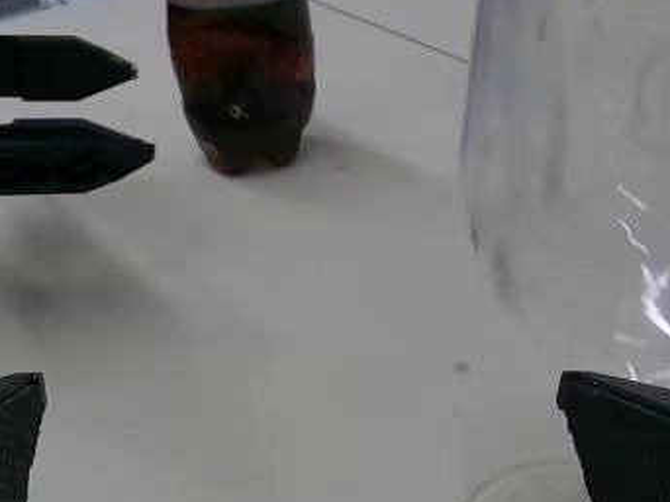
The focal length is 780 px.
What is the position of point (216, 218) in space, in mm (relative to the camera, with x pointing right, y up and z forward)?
(-58, 16, 369)

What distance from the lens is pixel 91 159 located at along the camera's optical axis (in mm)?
284

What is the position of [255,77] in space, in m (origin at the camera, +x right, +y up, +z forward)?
(-0.039, 0.082, 0.372)

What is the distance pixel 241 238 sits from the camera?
1.158ft

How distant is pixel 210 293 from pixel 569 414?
22.8cm

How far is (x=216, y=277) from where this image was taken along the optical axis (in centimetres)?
32.8

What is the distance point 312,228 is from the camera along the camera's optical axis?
357mm

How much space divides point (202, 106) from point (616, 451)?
31.5 centimetres

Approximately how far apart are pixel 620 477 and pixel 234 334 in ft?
0.706

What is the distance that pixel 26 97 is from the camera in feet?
1.145

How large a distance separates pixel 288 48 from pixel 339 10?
226 mm

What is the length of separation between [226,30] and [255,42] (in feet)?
0.048

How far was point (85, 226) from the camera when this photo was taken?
1.205 feet

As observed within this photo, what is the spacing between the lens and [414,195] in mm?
376

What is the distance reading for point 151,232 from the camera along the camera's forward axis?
14.24 inches

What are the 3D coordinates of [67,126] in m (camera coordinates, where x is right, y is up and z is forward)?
(-0.099, 0.047, 0.280)

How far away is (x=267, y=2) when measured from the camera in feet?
1.189
